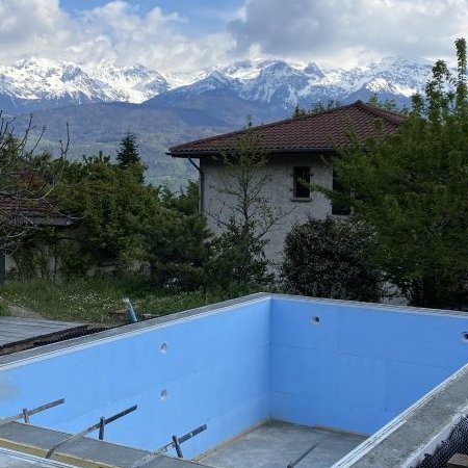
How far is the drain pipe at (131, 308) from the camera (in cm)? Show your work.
Opposite edges: (126, 297), (134, 323)
True span ≈ 29.4 cm
Span in pixels = √((134 - 126)² + (323 - 297)²) = 27 px
Focal length ≈ 760 px
Distance = focal length · true span / span in pixels = 760 · 29.4 / 27 = 827.6 cm
